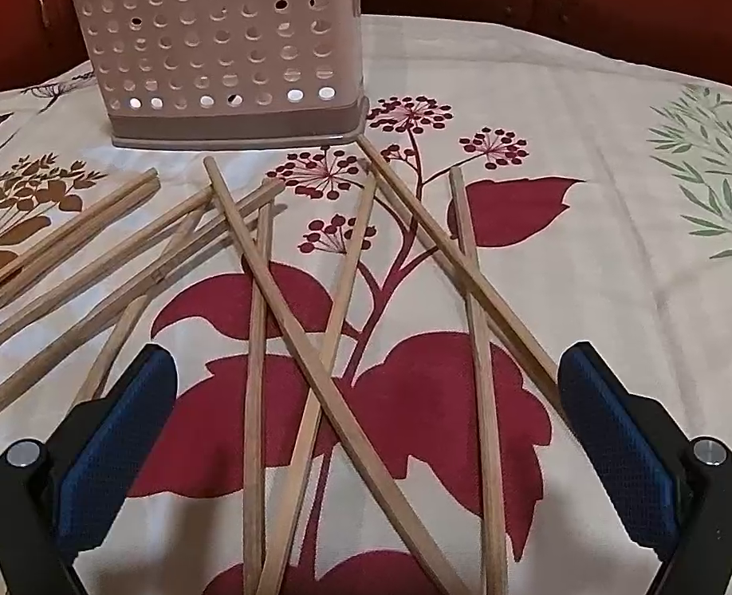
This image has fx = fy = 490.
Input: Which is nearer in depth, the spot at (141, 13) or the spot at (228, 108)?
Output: Between the spot at (141, 13) and the spot at (228, 108), the lens is nearest to the spot at (141, 13).
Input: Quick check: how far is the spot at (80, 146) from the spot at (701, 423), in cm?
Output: The Euclidean distance from the spot at (80, 146) to the spot at (701, 423) measures 41.5cm.
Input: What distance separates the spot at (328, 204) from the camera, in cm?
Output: The z-distance from the camera to the spot at (328, 204) is 25.4cm.
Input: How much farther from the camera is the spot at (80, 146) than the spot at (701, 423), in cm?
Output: The spot at (80, 146) is more remote from the camera than the spot at (701, 423) by 16.2cm.
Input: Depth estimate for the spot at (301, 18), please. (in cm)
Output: In camera coordinates, the spot at (301, 18) has a depth of 23.2cm.
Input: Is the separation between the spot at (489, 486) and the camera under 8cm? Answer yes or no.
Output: No.
